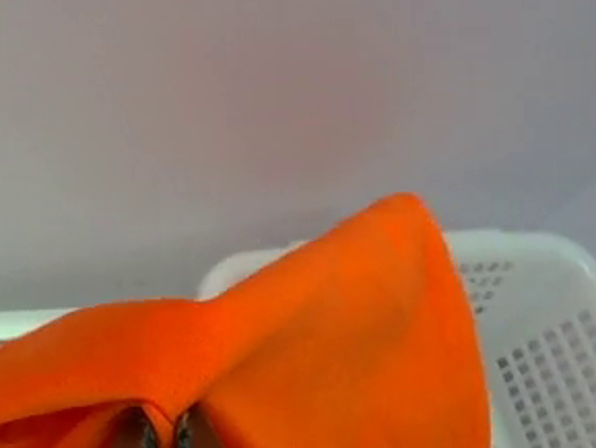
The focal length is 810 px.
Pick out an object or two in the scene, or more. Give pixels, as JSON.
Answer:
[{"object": "orange shirt", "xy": [347, 385]}]

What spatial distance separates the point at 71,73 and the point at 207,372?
24.0 cm

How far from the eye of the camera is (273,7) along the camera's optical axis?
0.344m

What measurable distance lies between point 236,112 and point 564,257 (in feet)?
0.828

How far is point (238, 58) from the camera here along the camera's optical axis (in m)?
0.363

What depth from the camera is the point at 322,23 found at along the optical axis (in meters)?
0.360

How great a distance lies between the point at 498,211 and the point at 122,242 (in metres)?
0.241

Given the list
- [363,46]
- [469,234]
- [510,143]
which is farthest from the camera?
[469,234]

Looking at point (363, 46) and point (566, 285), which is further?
point (566, 285)

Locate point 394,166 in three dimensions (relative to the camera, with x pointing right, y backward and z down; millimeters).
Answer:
(52, -466, -31)

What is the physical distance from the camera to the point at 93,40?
0.331 metres

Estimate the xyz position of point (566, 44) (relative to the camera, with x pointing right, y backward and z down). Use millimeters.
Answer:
(125, -415, -84)

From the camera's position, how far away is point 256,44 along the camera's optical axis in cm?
35.9

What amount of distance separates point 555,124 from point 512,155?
2.9 centimetres

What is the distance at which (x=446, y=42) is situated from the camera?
0.391 m

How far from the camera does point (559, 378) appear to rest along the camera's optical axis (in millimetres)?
542

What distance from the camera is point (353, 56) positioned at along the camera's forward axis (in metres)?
0.382
